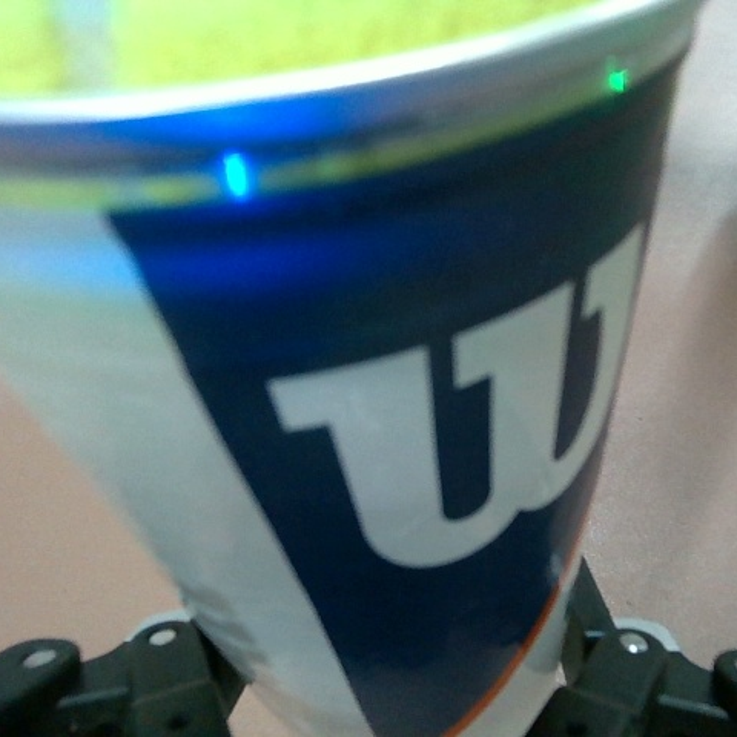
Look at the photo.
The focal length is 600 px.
The TCP must translate sideways to align with the blue-labelled can @ (313, 307), by 3 mm left.
From the viewpoint of this photo, the blue-labelled can @ (313, 307) is 59 mm away.
